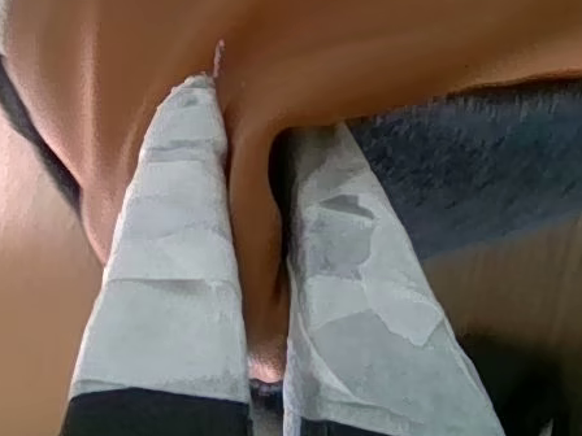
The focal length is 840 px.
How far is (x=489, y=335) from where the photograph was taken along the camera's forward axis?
674mm

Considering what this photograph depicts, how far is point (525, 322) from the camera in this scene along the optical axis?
651 millimetres

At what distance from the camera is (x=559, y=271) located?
0.63 m

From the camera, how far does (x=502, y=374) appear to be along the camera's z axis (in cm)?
65.5

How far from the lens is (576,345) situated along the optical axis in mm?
631
